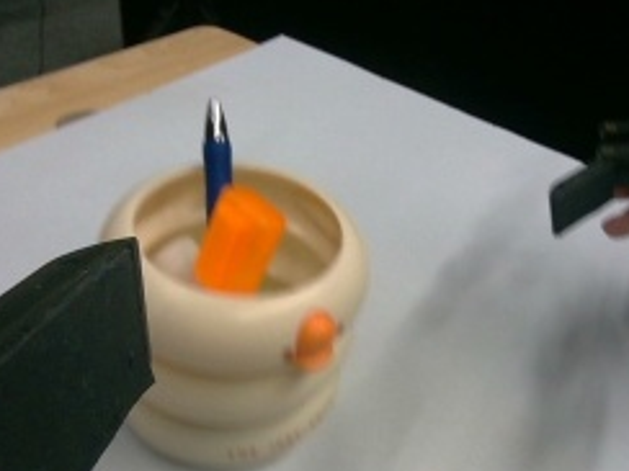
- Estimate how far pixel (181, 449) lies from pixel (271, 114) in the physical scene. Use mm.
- 320 mm.
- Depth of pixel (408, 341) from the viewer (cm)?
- 31.5 cm.
